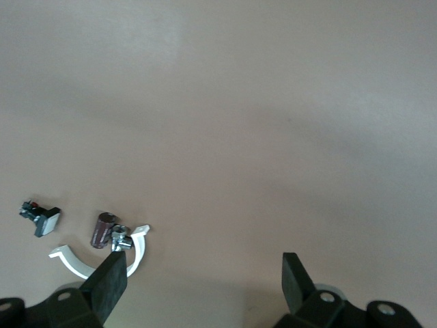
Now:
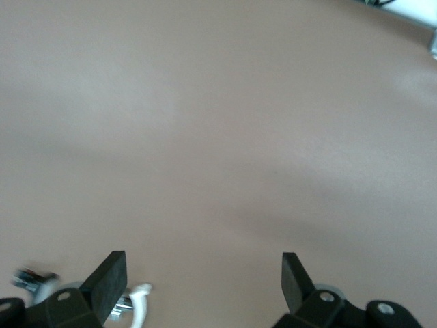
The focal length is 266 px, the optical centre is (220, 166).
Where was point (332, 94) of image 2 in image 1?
[370, 27]
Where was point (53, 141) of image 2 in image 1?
[45, 70]
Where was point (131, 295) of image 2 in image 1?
[131, 235]
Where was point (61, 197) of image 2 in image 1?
[58, 133]
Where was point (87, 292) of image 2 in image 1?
on the gripper
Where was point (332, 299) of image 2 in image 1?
on the gripper
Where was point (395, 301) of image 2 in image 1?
[401, 264]
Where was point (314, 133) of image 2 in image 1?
[340, 76]
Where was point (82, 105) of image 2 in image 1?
[74, 29]
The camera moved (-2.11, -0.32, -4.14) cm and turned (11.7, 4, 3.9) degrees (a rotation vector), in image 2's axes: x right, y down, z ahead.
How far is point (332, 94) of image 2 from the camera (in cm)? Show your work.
Match in image 1: (370, 27)
Lens distortion: small
Corrected for the turn = (370, 27) rotated by (-11.7, -4, -3.9) degrees = (329, 86)
Disparity in y = 86 − 94 = -8 px, too small to triangulate
Estimated depth ≈ 45.1 cm
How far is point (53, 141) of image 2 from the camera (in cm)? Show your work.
Match in image 1: (45, 70)
Lens distortion: small
Corrected for the turn = (45, 70) rotated by (-11.7, -4, -3.9) degrees = (22, 137)
Disparity in x = 22 − 53 = -31 px
Pixels from centre = 22 − 220 = -198 px
Depth = (focal length × move right − pixels from centre × move ahead) / disparity = (266 × (-2.11) − (-198) × (-4.14)) / (-31) = (-561.26 − 819.72) / (-31) = -1380.98 / (-31) = 44.5 cm
